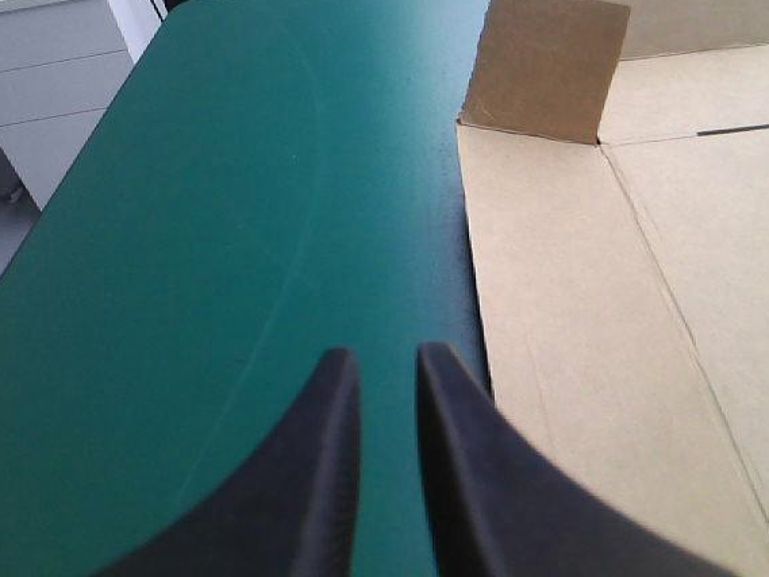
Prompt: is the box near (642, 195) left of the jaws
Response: No

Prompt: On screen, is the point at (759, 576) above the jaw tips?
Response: No

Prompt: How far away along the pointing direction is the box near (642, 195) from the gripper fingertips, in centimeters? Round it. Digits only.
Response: 27

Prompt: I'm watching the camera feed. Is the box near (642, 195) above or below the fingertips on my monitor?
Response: Above

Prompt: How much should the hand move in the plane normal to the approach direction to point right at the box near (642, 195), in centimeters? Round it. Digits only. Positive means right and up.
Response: 16, -6

